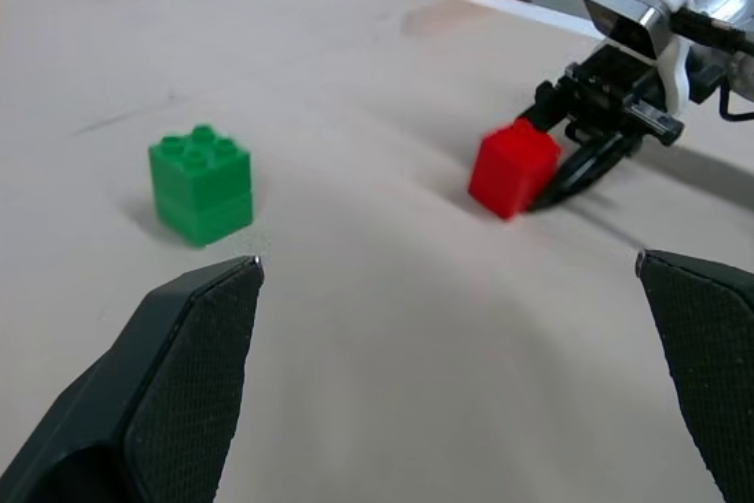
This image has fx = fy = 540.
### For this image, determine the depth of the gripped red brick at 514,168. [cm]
I'd estimate 27.3 cm.

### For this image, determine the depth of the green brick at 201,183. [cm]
I'd estimate 22.3 cm.

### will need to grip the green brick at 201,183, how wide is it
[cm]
4.3 cm, roughly.

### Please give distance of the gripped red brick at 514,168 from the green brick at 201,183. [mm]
Estimated: 149 mm.

